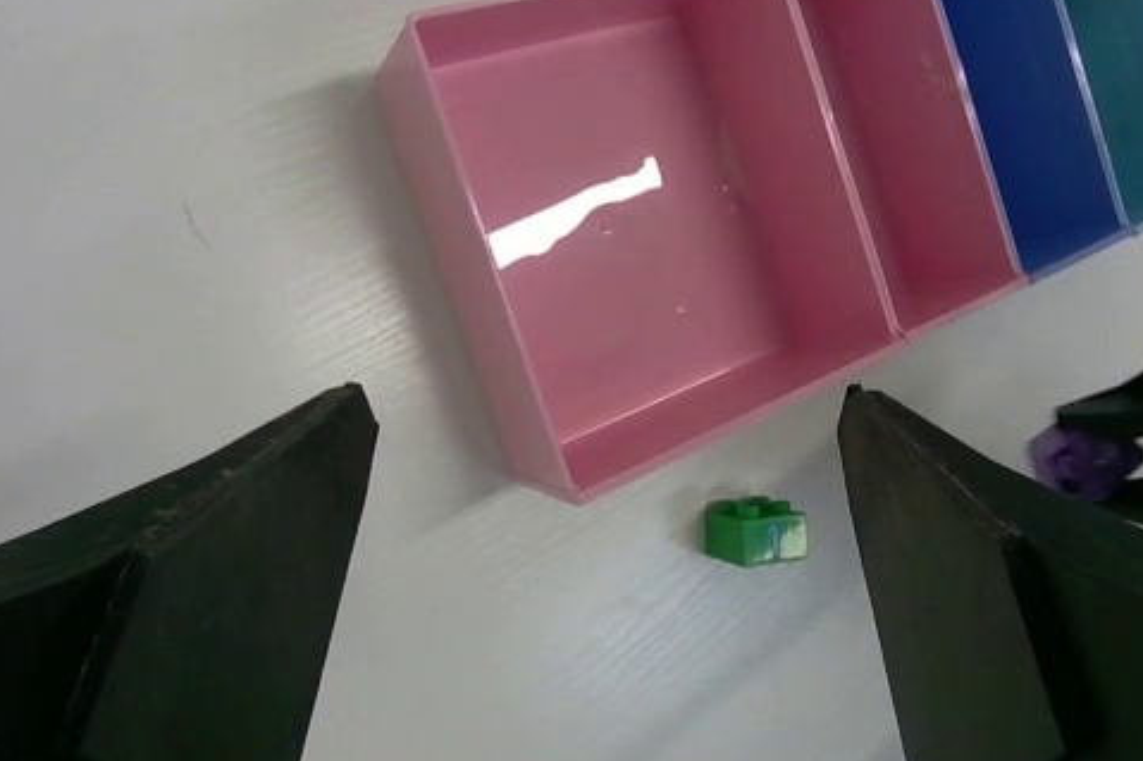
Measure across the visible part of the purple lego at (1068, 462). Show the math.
Actual size ≈ 4.0 cm
Endpoints: (1029, 455), (1127, 474)
Size in the image = √((1127 - 1029)² + (474 - 455)²) = 100 px
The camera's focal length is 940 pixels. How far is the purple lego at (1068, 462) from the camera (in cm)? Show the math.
Distance from the camera = focal length · actual size / size in the image = 940 · 4.0 / 100 = 37.6 cm
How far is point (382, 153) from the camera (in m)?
0.357
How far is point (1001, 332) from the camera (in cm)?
49.1
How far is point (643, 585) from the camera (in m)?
0.389
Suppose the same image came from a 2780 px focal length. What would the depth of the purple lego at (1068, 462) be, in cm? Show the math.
Distance from the camera = focal length · actual size / size in the image = 2780 · 4.0 / 100 = 111.2 cm
